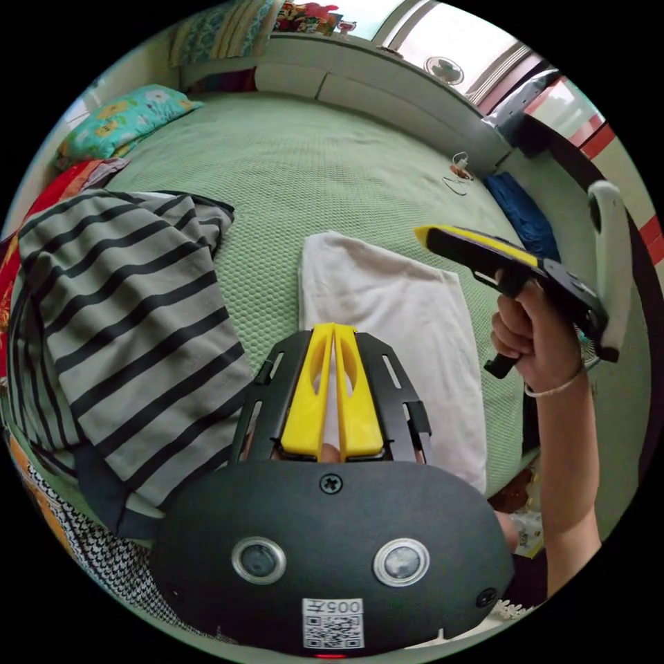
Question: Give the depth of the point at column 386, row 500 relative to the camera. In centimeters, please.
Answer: Roughly 4.2 centimeters

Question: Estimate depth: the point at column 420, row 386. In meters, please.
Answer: Roughly 0.211 meters

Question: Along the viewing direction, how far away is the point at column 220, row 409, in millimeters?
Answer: Roughly 136 millimeters

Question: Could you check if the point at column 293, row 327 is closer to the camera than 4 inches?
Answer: No

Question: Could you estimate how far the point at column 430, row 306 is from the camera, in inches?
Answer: Roughly 9.9 inches

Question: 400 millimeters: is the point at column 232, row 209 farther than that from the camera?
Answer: No

